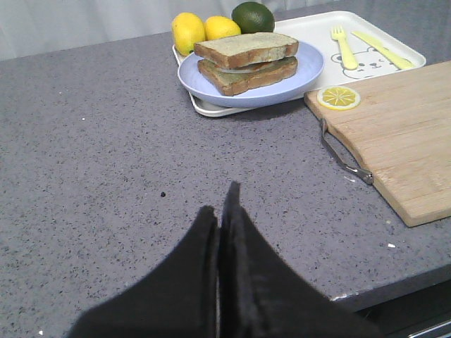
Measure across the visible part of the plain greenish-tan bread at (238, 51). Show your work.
True span ~ 14.3 cm
Endpoints: (203, 57), (298, 41)
Span in the image = sqrt((298 - 203)**2 + (57 - 41)**2) = 96 px
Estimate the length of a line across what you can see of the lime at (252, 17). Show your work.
True span ~ 7.5 cm
Endpoints: (232, 19), (273, 15)
Span in the image = sqrt((273 - 232)**2 + (19 - 15)**2) = 41 px
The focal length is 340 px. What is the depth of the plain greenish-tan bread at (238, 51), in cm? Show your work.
Distance = focal length * true span / span in the image = 340 * 14.3 / 96 = 50.6 cm
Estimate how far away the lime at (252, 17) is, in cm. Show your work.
Distance = focal length * true span / span in the image = 340 * 7.5 / 41 = 62.2 cm
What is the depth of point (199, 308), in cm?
6.1
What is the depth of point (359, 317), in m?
0.06
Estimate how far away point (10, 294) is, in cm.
31.6
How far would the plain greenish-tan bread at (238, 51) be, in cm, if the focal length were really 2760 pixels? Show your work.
Distance = focal length * true span / span in the image = 2760 * 14.3 / 96 = 411.1 cm
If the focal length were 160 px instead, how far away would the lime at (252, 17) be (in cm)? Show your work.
Distance = focal length * true span / span in the image = 160 * 7.5 / 41 = 29.3 cm
